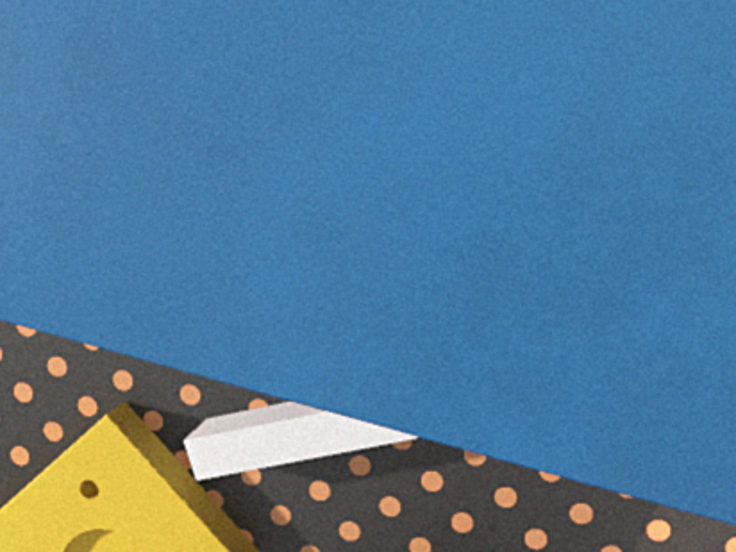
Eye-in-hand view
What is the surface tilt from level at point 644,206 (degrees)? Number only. 0
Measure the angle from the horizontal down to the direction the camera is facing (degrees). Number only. 75
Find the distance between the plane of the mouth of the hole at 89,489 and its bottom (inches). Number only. 0.3
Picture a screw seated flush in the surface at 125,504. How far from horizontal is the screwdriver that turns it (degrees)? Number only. 90
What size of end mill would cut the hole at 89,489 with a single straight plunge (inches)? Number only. 0.3
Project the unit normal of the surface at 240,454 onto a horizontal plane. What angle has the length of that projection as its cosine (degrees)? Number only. 90
